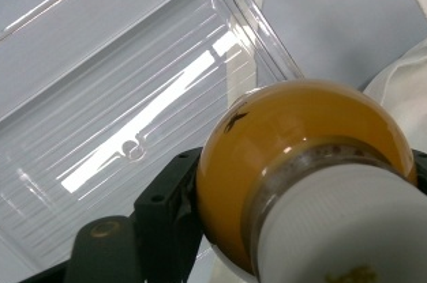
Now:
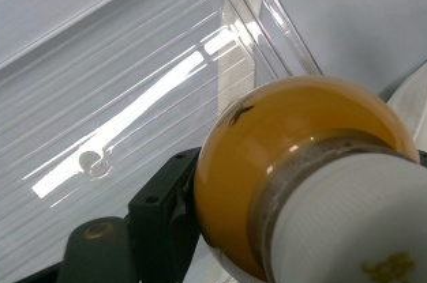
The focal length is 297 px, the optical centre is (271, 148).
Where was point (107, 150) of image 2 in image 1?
[142, 138]
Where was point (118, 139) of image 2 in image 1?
[150, 129]
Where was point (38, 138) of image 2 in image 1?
[90, 129]
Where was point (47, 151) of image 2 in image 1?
[96, 140]
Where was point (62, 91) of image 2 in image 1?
[107, 93]
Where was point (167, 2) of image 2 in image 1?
[185, 19]
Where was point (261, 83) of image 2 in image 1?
[262, 81]
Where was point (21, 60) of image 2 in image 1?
[76, 70]
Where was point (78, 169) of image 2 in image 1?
[121, 153]
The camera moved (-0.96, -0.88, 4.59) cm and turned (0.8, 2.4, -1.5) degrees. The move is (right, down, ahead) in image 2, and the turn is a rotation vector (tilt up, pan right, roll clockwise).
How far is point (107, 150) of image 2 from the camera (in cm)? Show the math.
Match in image 1: (142, 138)
Lens distortion: small
With the camera's turn undone = (142, 138) rotated by (-0.8, -2.4, 1.5) degrees = (127, 138)
Parallax in x = 127 - 107 = 20 px
Pixels from centre = 127 - 271 = -144 px
Depth = (focal length * move right - pixels from centre * move ahead) / parallax = (297 * (-0.96) - (-144) * 4.59) / 20 = (-285.12 - (-660.96)) / 20 = 375.84 / 20 = 18.8 cm
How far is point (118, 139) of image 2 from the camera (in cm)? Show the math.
Match in image 1: (150, 129)
Lens distortion: small
With the camera's turn undone = (150, 129) rotated by (-0.8, -2.4, 1.5) degrees = (136, 129)
Parallax in x = 136 - 118 = 18 px
Pixels from centre = 136 - 271 = -135 px
Depth = (focal length * move right - pixels from centre * move ahead) / parallax = (297 * (-0.96) - (-135) * 4.59) / 18 = (-285.12 - (-619.65)) / 18 = 334.53 / 18 = 18.6 cm
